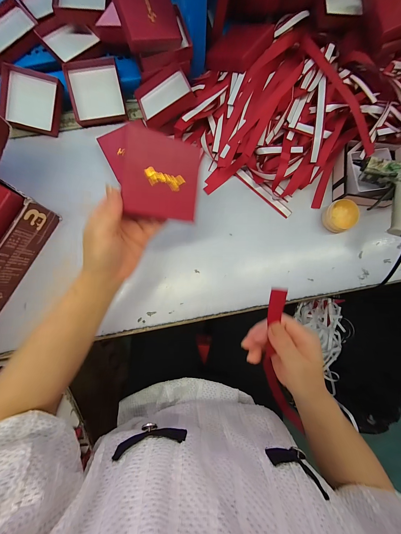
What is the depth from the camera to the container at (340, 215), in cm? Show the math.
Edge pixels: (321, 215), (359, 215)
Actual span across the view ≈ 6.8 cm
Span in pixels = 359 − 321 = 38 px
Focal length ≈ 210 px
Depth = focal length × actual span ÷ span in pixels = 210 × 6.8 ÷ 38 = 37.6 cm
